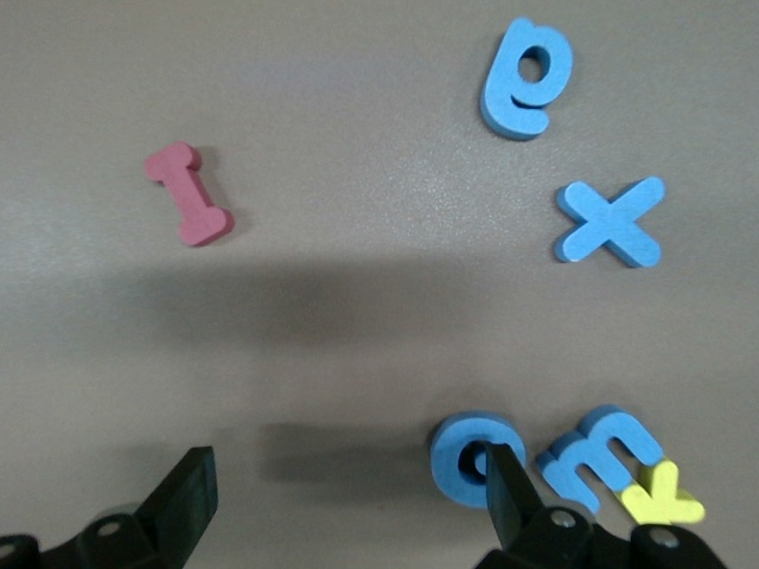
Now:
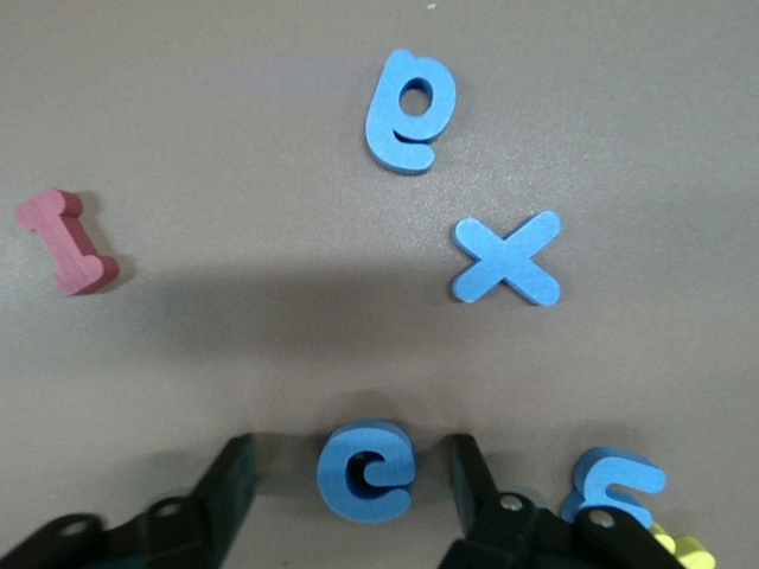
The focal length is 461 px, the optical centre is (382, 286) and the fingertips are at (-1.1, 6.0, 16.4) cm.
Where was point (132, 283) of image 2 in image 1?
[249, 236]
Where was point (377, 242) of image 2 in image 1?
[485, 203]
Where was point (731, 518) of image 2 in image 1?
out of view
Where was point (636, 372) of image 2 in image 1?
[725, 334]
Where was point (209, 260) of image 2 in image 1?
[322, 215]
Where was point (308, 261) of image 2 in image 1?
[419, 219]
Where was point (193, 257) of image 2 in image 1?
[307, 213]
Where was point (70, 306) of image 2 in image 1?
[192, 256]
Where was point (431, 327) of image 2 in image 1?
[535, 286]
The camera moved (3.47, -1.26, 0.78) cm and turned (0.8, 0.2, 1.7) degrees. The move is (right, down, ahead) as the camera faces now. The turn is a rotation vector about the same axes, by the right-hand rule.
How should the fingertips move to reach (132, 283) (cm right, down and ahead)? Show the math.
Match in image 1: (249, 236)
Lens distortion: small
Without the rotation = (249, 236) rotated by (-0.8, -0.2, -1.7) degrees = (246, 246)
Parallax in x = 246 − 132 = 114 px
Pixels from centre = 246 − 382 = -136 px
Depth = (focal length × move right − pixels from centre × move ahead) / parallax = (461 × 3.47 − (-136) × 0.78) / 114 = (1599.67 − (-106.08)) / 114 = 1705.75 / 114 = 15.0 cm
Right of the camera = (x − centre x) × depth / focal length = (132 − 382) × 15.0 / 461 = -8.1 cm
Down from the camera = (y − centre y) × depth / focal length = (283 − 286) × 15.0 / 461 = -0.1 cm
Offset = (right, down, depth) − fingertips = (-8.1, -0.1, 15.0) − (-1.1, 6.0, 16.4) = (-7.0, -6.1, -1.4) cm
Between the fingers? no
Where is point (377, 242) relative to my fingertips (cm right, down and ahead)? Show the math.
Match in image 1: (485, 203)
Lens distortion: small
Without the rotation = (485, 203) rotated by (-0.8, -0.2, -1.7) degrees = (481, 207)
Parallax in x = 481 − 377 = 104 px
Pixels from centre = 481 − 382 = 99 px
Depth = (focal length × move right − pixels from centre × move ahead) / parallax = (461 × 3.47 − 99 × 0.78) / 104 = (1599.67 − 77.22) / 104 = 1522.45 / 104 = 14.6 cm
Right of the camera = (x − centre x) × depth / focal length = (377 − 382) × 14.6 / 461 = -0.2 cm
Down from the camera = (y − centre y) × depth / focal length = (242 − 286) × 14.6 / 461 = -1.4 cm
Offset = (right, down, depth) − fingertips = (-0.2, -1.4, 14.6) − (-1.1, 6.0, 16.4) = (0.9, -7.4, -1.8) cm
Between the fingers? no
